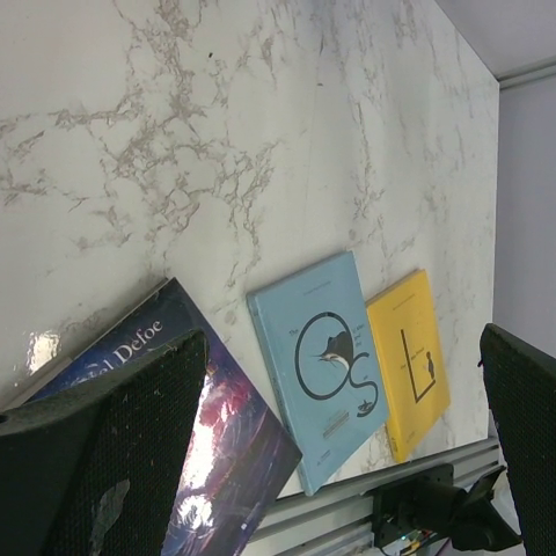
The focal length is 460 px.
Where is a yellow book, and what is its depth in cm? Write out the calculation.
Position in the image: (401, 313)
Edge pixels: (397, 283), (422, 436)
Size in pixels = sqrt((422 - 397)**2 + (436 - 283)**2) = 155 px
True size ~ 21.7 cm
Depth = focal length * true size / size in pixels = 460 * 21.7 / 155 = 64.4 cm
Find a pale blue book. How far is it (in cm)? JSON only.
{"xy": [311, 321], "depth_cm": 45.8}
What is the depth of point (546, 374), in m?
0.101
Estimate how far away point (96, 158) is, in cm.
31.5
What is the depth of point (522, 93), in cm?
92.5
